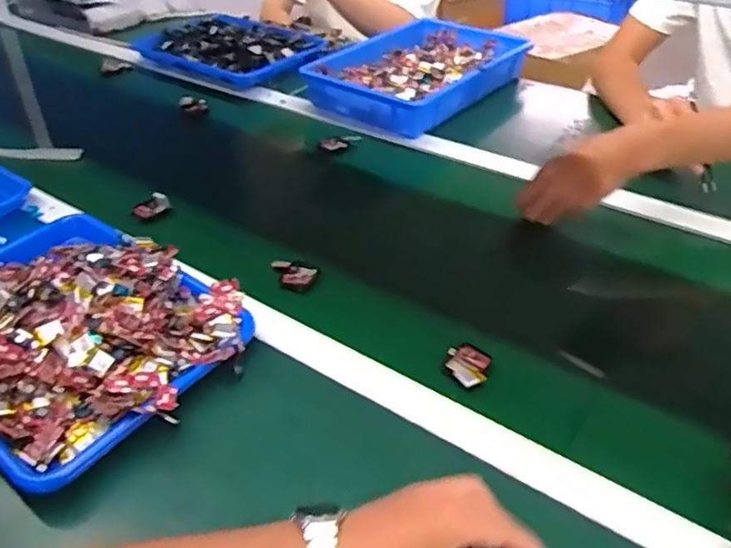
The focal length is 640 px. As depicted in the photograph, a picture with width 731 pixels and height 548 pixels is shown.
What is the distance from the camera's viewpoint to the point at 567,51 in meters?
2.42

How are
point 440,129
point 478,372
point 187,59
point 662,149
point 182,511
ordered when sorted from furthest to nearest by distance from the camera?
1. point 187,59
2. point 440,129
3. point 662,149
4. point 478,372
5. point 182,511

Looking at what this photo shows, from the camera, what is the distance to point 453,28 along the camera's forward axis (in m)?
1.18

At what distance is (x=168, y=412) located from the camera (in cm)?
52.2

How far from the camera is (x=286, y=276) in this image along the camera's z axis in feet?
2.29

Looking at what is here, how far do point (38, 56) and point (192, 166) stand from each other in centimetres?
46.3

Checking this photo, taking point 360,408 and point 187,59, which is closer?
point 360,408

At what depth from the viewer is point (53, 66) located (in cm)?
138.9

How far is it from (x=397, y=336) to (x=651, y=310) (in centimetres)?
58.5

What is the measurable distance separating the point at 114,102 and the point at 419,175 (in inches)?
25.24

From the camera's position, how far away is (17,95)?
1.46 metres

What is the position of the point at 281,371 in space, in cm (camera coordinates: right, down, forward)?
(-7.9, 9.1, 59.3)

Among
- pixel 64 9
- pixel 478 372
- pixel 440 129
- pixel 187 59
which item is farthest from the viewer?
pixel 64 9

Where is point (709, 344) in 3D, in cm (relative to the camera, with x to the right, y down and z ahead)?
(59.9, 12.3, 113.4)

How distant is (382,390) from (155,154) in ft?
2.82

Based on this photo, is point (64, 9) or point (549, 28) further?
point (549, 28)

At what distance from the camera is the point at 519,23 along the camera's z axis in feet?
8.58

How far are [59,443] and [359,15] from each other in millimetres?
913

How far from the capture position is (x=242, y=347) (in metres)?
0.58

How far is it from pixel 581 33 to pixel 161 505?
8.176 feet

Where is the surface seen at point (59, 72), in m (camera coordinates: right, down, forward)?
(-0.674, -0.445, 1.374)

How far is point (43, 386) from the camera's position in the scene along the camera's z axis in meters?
0.54

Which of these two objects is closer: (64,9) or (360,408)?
(360,408)
